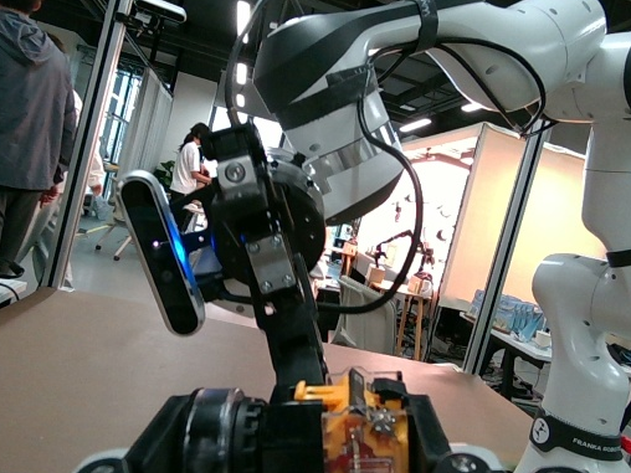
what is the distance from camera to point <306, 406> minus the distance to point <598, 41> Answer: -38.0 centimeters.
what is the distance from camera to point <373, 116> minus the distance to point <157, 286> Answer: 9.9 centimeters.
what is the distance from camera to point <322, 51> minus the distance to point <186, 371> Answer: -54.9 centimeters.
